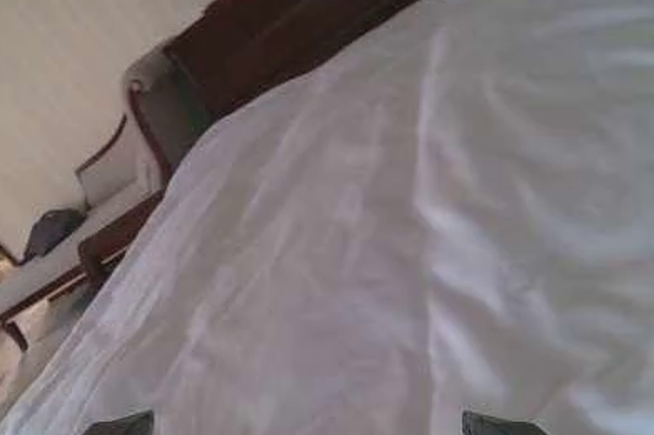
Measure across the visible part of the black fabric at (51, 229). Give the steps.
Actual span ≈ 39.5 cm
Opposite edges: (25, 251), (74, 210)
Apparent span = √((74 − 25)² + (251 − 210)²) = 64 px
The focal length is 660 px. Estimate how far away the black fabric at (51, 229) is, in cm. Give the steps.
Distance from the camera = focal length × actual span / apparent span = 660 × 39.5 / 64 = 407.3 cm
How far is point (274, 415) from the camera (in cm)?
50.3
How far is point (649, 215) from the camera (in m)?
0.407
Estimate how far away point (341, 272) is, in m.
0.588
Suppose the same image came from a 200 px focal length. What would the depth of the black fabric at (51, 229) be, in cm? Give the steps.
Distance from the camera = focal length × actual span / apparent span = 200 × 39.5 / 64 = 123.4 cm
